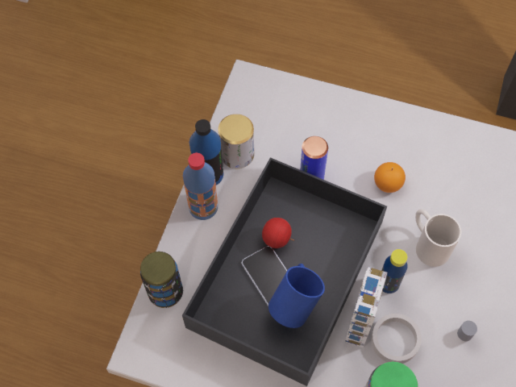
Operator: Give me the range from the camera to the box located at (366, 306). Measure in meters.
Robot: 1.33 m
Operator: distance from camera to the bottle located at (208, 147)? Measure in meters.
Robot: 1.52 m
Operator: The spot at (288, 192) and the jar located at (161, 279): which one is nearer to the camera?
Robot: the jar located at (161, 279)
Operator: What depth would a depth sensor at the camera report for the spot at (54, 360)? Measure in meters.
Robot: 2.12 m
